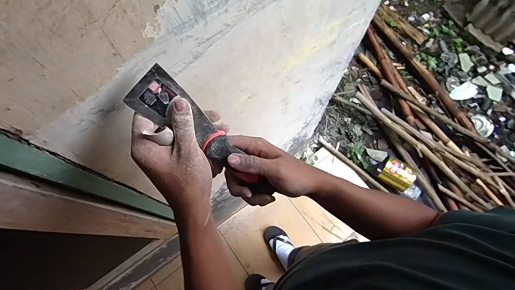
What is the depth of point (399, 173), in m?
1.497
